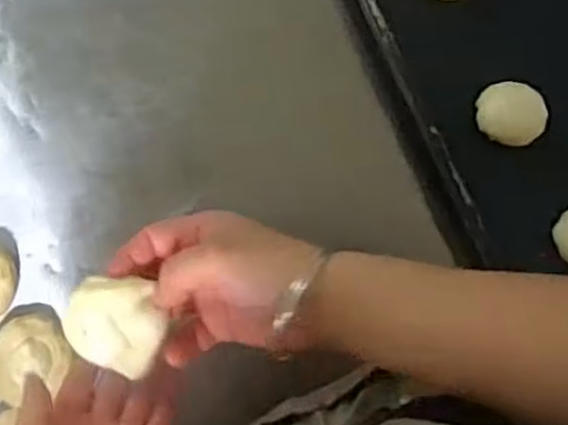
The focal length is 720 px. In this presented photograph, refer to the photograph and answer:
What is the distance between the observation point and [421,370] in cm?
38.7

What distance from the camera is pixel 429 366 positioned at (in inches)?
15.19

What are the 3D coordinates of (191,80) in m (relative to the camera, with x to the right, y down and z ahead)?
(-0.074, -0.105, 0.561)

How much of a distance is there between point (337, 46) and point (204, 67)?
113 mm

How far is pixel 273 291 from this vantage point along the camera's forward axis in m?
0.38

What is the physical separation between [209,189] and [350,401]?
194 millimetres

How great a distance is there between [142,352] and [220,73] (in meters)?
0.25

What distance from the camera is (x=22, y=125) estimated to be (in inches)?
21.03

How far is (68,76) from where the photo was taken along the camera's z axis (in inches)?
21.05

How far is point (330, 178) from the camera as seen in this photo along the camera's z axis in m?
0.59

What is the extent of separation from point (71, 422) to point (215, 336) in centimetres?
9.3

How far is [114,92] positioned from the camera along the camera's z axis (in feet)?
1.77

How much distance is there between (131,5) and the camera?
541mm

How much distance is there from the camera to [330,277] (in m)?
0.39

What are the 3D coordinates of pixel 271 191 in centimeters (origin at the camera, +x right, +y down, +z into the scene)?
(-1.1, -1.9, 58.3)

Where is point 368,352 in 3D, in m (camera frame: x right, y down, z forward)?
(0.042, 0.069, 0.392)

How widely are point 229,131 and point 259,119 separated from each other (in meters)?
0.03
